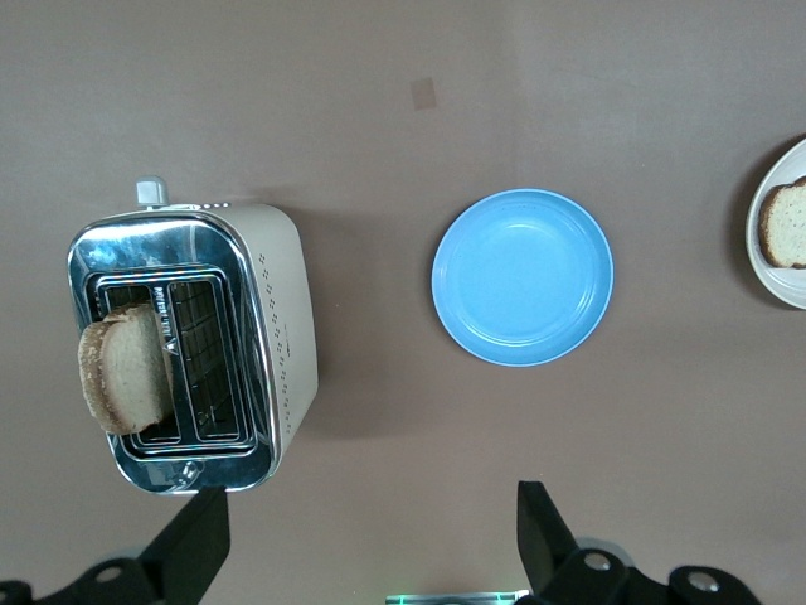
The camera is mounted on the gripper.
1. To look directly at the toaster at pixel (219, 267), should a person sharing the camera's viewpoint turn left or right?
left
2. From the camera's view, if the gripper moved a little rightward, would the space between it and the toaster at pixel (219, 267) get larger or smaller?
larger
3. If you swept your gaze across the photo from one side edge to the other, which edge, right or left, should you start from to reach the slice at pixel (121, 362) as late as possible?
right
